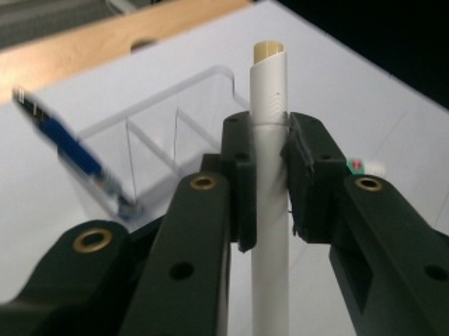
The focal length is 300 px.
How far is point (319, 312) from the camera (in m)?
0.24
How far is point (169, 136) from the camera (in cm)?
23.0
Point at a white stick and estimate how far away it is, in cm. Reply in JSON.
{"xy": [267, 70], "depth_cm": 9.8}
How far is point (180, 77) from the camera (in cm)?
36.1
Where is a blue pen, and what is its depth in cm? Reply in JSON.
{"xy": [76, 154], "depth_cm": 15.7}
